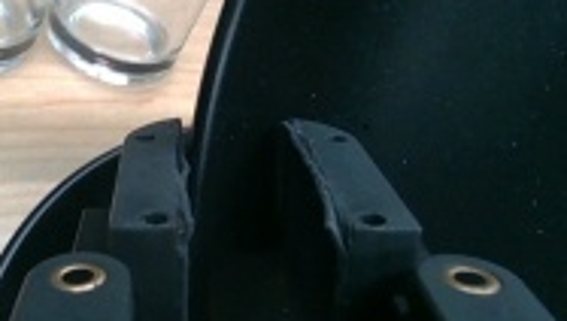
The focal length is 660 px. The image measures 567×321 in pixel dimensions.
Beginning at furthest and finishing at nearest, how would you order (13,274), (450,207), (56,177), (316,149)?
(56,177) → (450,207) → (13,274) → (316,149)

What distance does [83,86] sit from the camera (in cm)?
24.5

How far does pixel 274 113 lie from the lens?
0.384 ft

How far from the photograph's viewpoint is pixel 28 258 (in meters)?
0.13

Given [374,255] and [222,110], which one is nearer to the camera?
[374,255]

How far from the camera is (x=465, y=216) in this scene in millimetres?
158

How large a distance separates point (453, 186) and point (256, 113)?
0.06m

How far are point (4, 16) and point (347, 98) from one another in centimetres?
13.6

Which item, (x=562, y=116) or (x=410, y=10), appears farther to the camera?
(x=562, y=116)

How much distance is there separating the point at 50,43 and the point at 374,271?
0.21 meters

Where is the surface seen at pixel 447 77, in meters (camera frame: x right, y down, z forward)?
(0.033, -0.017, 0.144)

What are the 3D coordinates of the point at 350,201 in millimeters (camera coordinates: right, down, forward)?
(8, 5, 84)

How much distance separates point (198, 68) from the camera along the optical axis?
295mm

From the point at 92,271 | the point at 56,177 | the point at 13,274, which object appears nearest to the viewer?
the point at 92,271

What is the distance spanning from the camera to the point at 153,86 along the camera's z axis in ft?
0.88

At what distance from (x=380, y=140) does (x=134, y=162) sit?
2.34 inches

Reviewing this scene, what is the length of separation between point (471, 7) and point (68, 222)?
0.10m

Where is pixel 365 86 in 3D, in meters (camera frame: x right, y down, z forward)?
(0.015, -0.015, 0.133)

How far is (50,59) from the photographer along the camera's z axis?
0.25 metres

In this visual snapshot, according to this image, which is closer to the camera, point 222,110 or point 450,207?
point 222,110

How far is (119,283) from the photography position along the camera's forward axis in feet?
0.23

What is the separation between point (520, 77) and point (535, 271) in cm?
4.9

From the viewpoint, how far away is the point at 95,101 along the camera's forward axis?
0.793 feet
